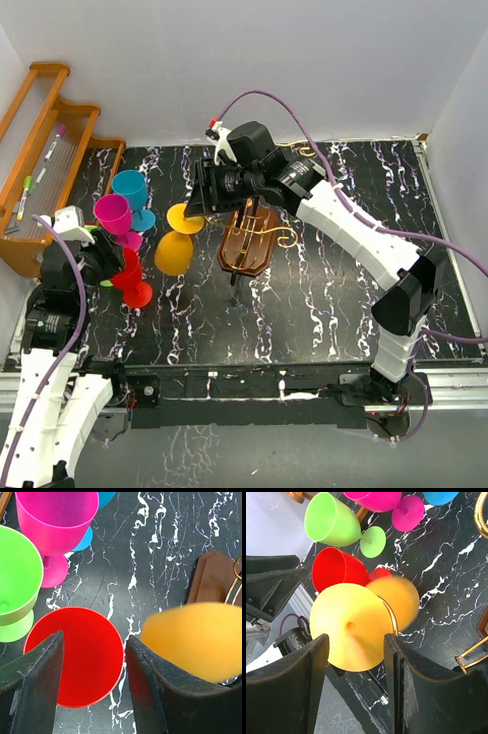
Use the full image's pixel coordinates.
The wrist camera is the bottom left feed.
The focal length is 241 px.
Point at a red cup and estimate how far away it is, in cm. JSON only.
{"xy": [82, 660], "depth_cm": 23.7}
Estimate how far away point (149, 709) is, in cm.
8.2
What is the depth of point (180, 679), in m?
0.079
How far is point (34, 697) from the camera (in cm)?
8.1
